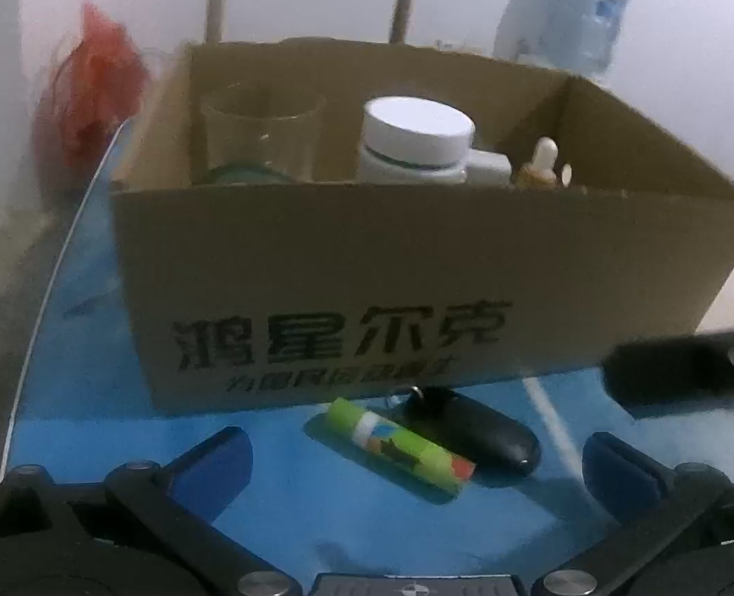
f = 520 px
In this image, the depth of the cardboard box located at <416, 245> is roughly 0.181 m.
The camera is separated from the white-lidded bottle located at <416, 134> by 0.221 m.
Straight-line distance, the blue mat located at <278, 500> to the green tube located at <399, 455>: 0.053 m.
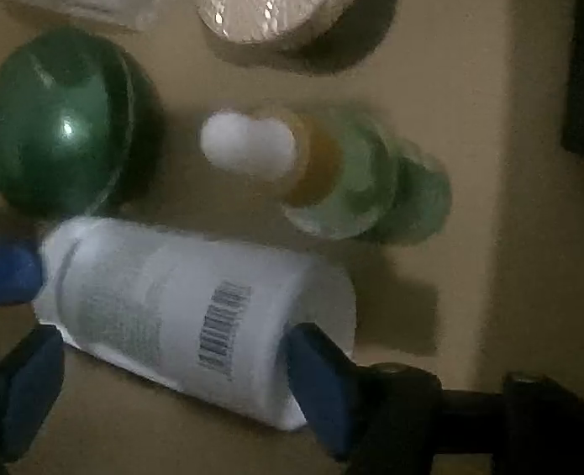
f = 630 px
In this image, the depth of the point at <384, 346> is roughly 0.182 m.
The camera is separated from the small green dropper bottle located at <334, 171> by 0.127 m.
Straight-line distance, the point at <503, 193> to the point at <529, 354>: 0.045 m.
